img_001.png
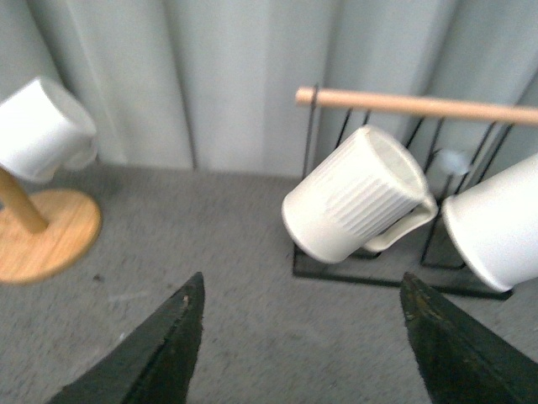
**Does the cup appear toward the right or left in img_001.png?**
Right

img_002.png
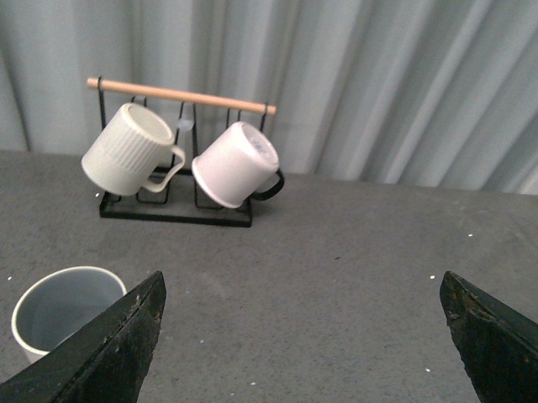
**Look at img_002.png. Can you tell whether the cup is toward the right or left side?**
Left

